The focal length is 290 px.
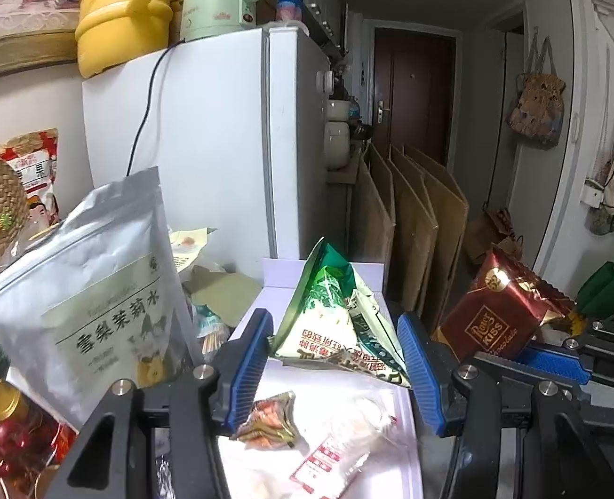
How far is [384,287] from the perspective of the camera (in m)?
0.518

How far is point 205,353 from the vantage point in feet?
1.185

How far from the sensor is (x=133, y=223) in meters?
0.213

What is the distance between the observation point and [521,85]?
1087 millimetres

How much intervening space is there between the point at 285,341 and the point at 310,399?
277 millimetres

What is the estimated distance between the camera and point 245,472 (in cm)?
23.8

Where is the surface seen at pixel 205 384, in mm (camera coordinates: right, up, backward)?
(-29, -38, -72)

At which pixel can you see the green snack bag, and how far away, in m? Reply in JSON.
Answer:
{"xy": [338, 322], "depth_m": 0.100}

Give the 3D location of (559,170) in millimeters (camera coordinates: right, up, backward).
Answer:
(1238, 387, -983)

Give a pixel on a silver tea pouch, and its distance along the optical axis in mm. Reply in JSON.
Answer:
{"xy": [94, 299], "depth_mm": 180}

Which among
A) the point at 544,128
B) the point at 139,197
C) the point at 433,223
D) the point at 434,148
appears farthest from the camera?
the point at 434,148

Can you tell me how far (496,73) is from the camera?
5.774ft

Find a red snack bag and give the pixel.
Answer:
(35,162)

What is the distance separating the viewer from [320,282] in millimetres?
105

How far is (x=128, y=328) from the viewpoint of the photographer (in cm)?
21.1

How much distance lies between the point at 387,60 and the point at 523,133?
2.012m

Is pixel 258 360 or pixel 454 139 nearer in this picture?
pixel 258 360

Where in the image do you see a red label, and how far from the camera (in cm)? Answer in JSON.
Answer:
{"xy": [343, 449], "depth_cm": 26.2}

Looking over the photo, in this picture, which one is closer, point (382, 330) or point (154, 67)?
point (382, 330)

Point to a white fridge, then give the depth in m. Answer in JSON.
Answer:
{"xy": [202, 148], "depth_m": 0.454}

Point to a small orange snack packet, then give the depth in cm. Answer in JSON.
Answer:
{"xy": [270, 421], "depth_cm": 25.3}

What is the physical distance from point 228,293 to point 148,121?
0.349 metres

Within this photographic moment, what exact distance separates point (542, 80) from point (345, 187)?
1.257 metres
